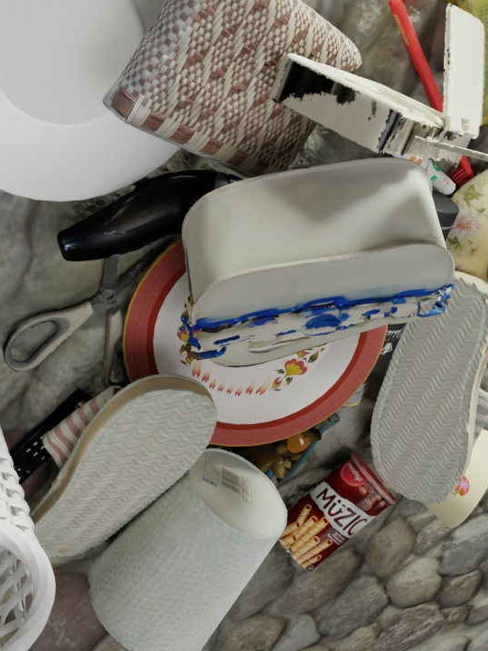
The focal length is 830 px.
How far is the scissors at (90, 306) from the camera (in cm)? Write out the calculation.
Edge pixels: (158, 247), (106, 386)
True size parallel to the image plane ≈ 11.8 cm
Apparent size = √((158 − 106)² + (386 − 247)²) = 148 px
Distance = focal length × true size ÷ apparent size = 830 × 11.8 ÷ 148 = 66.2 cm
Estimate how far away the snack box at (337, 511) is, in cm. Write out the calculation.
Edge pixels: (284, 549), (376, 474)
True size parallel to the image plane ≈ 12.8 cm
Apparent size = √((376 − 284)² + (549 − 474)²) = 119 px
Distance = focal length × true size ÷ apparent size = 830 × 12.8 ÷ 119 = 89.3 cm
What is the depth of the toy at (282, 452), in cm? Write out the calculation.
Edge pixels: (238, 454), (339, 418)
True size parallel to the image plane ≈ 10.4 cm
Apparent size = √((339 − 238)² + (454 − 418)²) = 107 px
Distance = focal length × true size ÷ apparent size = 830 × 10.4 ÷ 107 = 80.7 cm
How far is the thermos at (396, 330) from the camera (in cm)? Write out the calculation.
Edge pixels: (447, 195), (359, 403)
True size parallel to the image plane ≈ 20.6 cm
Apparent size = √((447 − 359)² + (403 − 195)²) = 226 px
Distance = focal length × true size ÷ apparent size = 830 × 20.6 ÷ 226 = 75.7 cm
